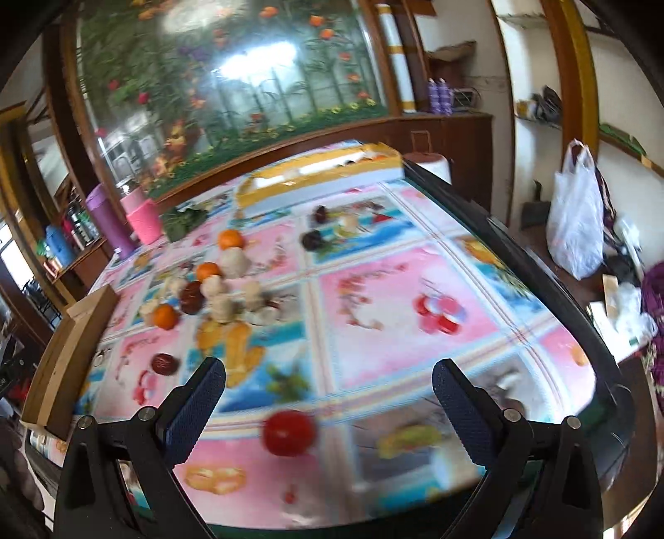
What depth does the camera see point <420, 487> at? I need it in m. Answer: 0.099 metres
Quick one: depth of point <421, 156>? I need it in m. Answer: 1.173 metres
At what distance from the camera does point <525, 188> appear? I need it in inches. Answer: 36.7 inches
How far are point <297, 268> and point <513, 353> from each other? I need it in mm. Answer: 224 millimetres
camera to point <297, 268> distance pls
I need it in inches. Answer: 11.0 inches
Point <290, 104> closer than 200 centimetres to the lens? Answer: yes
